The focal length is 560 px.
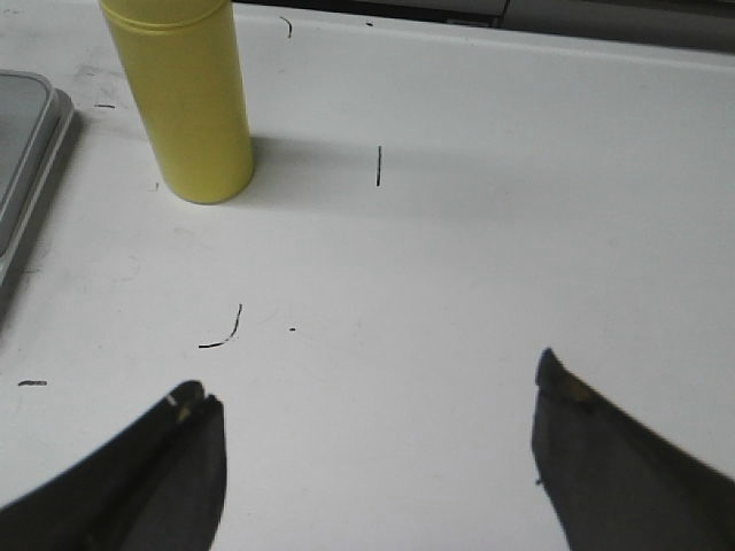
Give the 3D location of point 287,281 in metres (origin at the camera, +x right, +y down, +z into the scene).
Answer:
(-0.050, 0.013, 0.369)

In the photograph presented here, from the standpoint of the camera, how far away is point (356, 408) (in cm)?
33.2

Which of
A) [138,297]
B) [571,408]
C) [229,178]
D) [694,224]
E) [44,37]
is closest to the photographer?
[571,408]

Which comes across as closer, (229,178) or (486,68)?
(229,178)

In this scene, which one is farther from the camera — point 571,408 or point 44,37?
point 44,37

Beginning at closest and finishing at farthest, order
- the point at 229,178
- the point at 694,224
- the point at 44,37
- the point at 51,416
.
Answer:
the point at 51,416 < the point at 229,178 < the point at 694,224 < the point at 44,37

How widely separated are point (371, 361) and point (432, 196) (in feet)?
0.445

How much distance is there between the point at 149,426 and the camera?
0.301 ft

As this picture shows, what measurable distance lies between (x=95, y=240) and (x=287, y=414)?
17.2cm

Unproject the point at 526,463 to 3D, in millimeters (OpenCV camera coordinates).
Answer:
(92, 115, 324)

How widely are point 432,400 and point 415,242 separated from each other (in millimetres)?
111

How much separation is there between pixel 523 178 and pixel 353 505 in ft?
0.864

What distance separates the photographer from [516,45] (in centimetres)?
50.4

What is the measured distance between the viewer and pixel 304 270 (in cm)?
37.4

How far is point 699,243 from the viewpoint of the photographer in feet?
1.355

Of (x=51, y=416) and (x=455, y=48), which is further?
(x=455, y=48)

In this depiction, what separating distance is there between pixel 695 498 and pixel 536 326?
0.309m

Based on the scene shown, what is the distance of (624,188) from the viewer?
1.422 feet

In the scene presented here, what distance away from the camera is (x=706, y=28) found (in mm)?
512

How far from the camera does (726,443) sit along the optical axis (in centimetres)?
34.0

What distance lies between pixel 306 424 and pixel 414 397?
0.215ft

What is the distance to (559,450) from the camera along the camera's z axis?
101 millimetres

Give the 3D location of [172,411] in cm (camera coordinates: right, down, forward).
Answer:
(-3.2, 2.5, 9.6)

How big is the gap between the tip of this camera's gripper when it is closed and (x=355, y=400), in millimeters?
223

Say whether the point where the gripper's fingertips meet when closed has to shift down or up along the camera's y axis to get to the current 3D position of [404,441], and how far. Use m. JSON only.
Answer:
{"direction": "down", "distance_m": 0.071}

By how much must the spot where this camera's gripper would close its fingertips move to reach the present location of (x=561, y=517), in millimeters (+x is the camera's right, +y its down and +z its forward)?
(33, 14, -13)

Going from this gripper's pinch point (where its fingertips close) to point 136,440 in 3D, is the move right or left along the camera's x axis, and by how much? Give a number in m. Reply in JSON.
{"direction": "left", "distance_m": 0.038}
